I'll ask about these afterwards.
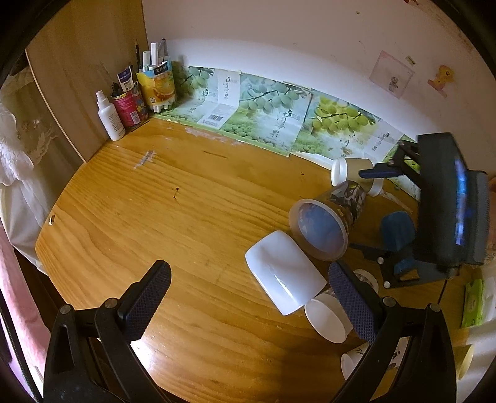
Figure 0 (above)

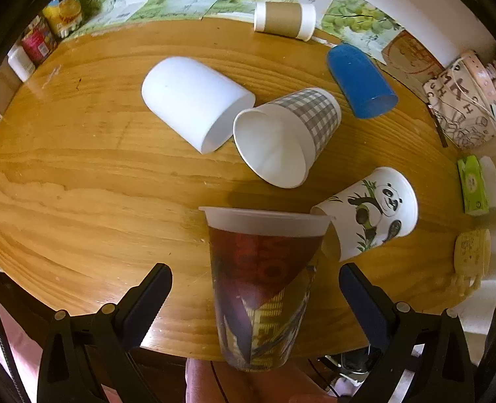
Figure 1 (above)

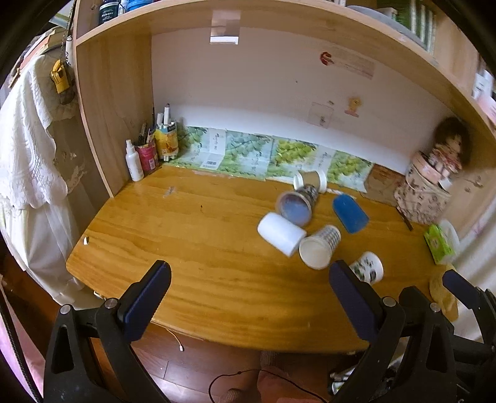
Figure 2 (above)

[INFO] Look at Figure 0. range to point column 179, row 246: 25.1cm
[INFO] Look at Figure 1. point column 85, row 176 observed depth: 15.3cm
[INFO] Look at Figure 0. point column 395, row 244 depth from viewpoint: 22.8cm
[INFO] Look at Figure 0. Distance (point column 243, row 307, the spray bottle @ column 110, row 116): 43.8cm
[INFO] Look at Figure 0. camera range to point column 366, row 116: 29.1cm
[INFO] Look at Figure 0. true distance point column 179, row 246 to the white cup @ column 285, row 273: 15.0cm
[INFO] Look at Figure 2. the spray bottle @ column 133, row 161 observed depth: 46.4cm
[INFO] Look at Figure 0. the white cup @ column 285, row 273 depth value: 19.3cm
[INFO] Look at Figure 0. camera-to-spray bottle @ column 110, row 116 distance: 29.3cm
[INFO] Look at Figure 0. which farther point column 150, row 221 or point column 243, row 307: point column 150, row 221
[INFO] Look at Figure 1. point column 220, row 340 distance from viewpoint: 11.2cm
